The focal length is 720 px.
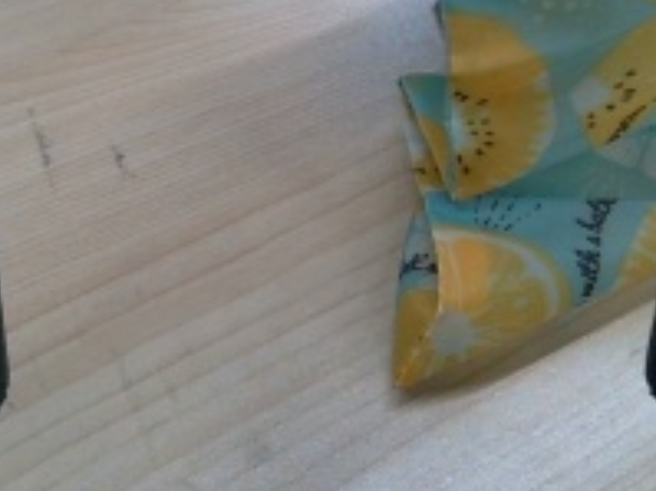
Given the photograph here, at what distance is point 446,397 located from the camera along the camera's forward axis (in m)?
0.16

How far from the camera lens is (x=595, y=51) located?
0.16m

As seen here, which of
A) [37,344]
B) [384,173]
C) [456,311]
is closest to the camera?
[456,311]

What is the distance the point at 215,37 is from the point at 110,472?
0.502 feet

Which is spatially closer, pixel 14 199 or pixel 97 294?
pixel 97 294

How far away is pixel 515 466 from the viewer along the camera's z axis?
0.501ft

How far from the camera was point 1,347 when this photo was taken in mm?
92

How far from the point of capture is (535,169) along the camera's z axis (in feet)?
0.57

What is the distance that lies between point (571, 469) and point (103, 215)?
0.13 metres

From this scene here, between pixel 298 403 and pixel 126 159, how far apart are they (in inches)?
3.78

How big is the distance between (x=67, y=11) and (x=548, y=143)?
18.7 cm

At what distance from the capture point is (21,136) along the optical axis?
0.726ft

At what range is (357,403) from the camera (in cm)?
16.3

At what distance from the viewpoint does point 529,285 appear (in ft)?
0.52

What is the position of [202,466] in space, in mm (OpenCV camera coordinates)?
(-28, 48, 155)

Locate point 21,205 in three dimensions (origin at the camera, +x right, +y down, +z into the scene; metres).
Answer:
(-0.091, -0.012, 0.203)

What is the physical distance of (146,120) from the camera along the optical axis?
0.22 metres

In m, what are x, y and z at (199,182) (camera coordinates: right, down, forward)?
(-0.038, -0.018, 0.205)

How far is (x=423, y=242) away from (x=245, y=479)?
0.216ft

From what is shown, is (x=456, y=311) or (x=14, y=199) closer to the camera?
(x=456, y=311)

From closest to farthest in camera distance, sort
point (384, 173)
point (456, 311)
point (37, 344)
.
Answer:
point (456, 311) < point (37, 344) < point (384, 173)

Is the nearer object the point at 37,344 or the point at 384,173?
the point at 37,344
